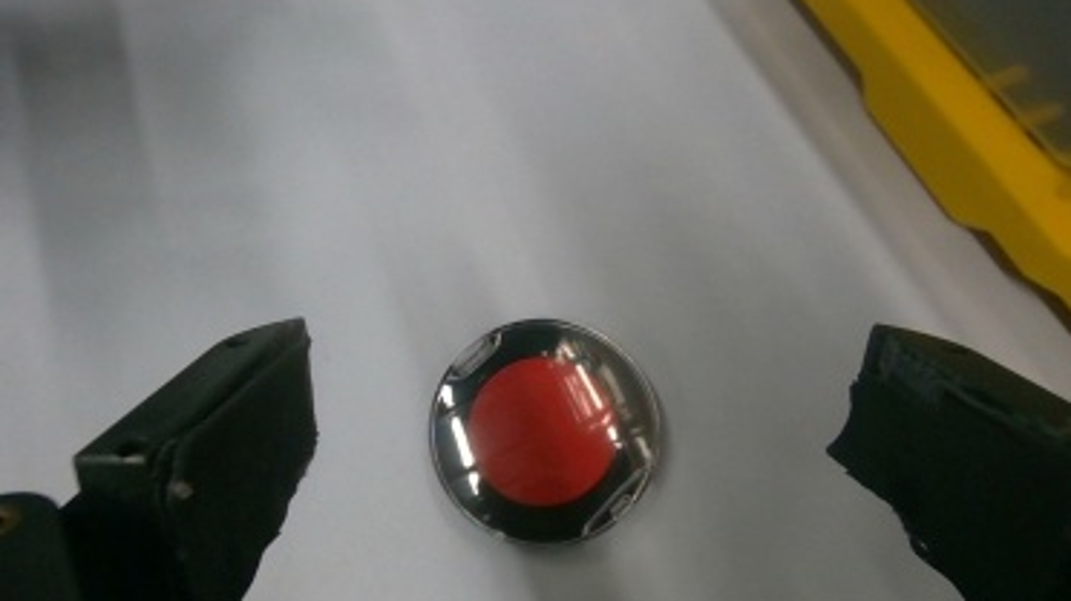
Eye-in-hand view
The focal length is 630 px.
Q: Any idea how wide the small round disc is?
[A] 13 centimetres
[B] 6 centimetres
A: B
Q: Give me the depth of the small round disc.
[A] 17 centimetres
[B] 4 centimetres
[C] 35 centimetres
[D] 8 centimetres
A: A
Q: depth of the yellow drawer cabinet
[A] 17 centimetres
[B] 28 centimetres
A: A
